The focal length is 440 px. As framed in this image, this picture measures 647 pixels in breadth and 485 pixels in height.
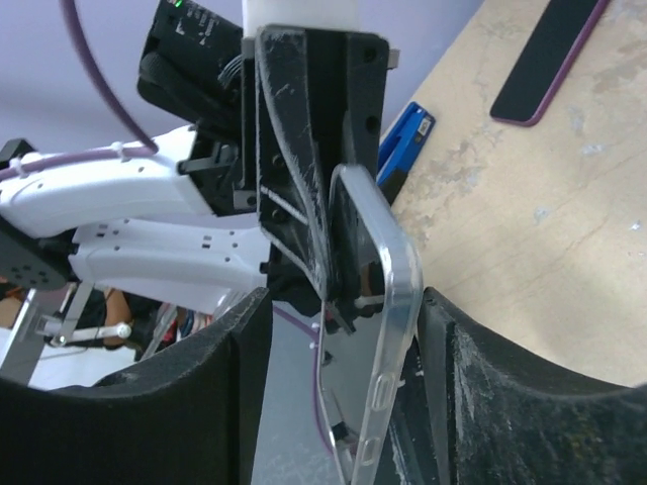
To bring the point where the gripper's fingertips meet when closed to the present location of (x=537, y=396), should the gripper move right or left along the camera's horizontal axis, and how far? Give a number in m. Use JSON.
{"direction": "right", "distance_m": 0.019}

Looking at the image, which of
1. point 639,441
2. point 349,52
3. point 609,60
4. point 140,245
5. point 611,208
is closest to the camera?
point 639,441

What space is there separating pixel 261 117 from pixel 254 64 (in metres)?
0.03

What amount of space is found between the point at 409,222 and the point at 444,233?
0.07 meters

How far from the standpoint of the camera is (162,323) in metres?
1.61

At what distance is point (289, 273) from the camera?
46.1 centimetres

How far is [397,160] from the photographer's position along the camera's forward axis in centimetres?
57.9

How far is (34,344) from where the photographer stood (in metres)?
1.16

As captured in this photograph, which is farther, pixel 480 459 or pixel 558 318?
pixel 558 318

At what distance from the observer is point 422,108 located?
574 mm

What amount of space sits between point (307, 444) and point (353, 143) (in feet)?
1.56

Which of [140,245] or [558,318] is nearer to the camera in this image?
[558,318]

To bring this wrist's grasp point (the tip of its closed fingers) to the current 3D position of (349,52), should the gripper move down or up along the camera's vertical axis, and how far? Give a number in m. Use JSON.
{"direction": "up", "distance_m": 0.105}

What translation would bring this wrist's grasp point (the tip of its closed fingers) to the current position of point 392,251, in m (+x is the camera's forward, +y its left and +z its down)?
(-0.020, -0.013, -0.015)

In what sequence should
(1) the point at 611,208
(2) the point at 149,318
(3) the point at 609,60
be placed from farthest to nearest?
(2) the point at 149,318 > (3) the point at 609,60 > (1) the point at 611,208

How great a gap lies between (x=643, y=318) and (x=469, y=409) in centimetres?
27.8

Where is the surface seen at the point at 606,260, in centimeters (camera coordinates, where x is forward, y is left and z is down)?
(32.0, -21.6, 1.3)

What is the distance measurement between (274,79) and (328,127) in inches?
1.36

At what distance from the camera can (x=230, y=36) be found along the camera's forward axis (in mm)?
269

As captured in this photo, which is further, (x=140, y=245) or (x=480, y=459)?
(x=140, y=245)

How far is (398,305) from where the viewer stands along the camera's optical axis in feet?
0.42

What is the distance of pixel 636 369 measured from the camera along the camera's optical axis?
0.28m

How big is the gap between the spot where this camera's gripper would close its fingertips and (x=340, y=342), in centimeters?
4.4

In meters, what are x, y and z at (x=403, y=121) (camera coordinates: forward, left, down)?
(0.588, -0.109, -0.162)

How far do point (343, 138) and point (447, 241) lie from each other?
0.985 feet

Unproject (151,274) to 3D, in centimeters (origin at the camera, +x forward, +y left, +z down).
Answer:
(46.8, 17.9, 3.3)

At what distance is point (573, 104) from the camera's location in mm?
395
